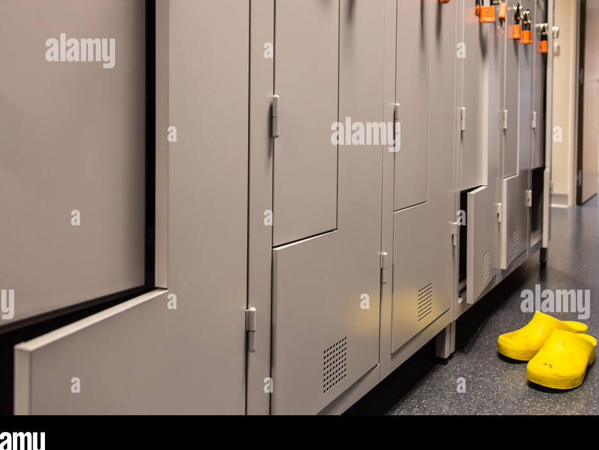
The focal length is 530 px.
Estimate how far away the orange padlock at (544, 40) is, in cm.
308.4
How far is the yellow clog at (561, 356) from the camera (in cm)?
170.4
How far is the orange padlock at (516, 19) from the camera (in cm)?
254.7
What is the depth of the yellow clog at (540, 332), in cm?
191.8
